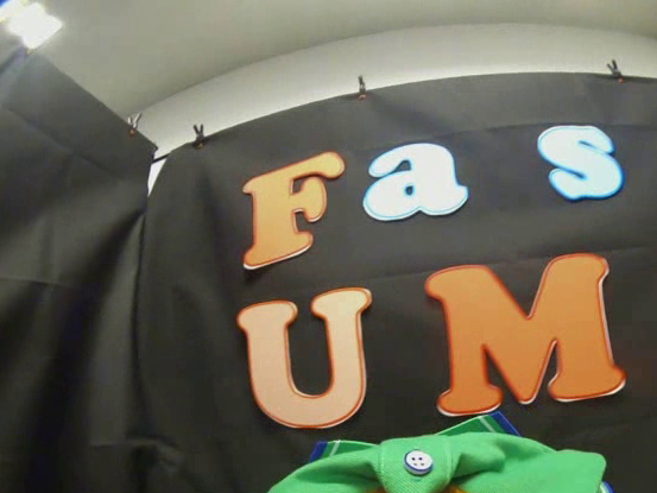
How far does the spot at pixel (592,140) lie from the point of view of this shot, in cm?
88.2
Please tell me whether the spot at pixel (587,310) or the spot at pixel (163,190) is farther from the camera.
spot at pixel (163,190)
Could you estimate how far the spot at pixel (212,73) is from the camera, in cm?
241.0
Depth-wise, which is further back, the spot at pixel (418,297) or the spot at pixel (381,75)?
spot at pixel (381,75)
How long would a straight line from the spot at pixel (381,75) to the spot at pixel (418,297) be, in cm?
136.8
